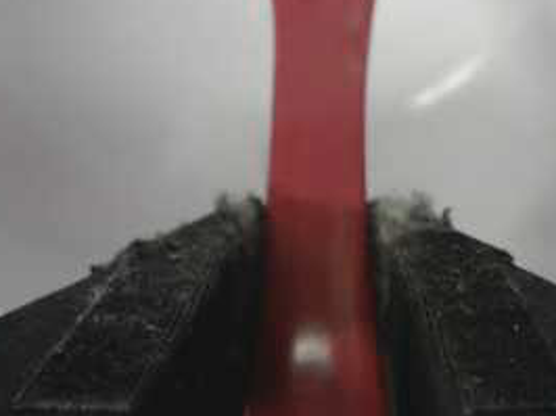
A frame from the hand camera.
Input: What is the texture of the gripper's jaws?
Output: They look rough and worn, with frayed, fuzzy bits at the tips.
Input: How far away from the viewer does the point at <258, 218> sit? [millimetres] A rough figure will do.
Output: 149
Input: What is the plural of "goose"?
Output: The plural of "goose" is "geese".
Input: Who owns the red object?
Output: I can't tell from the photo who owns it.
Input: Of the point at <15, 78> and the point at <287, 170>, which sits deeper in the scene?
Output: point at <15, 78>
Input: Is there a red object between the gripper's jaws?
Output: Yes, there is.
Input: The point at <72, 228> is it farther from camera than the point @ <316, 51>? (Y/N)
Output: Y
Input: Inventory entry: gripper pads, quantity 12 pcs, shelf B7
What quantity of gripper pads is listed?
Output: The entry lists 12 pcs of gripper pads.
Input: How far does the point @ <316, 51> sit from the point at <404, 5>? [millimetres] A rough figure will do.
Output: 79
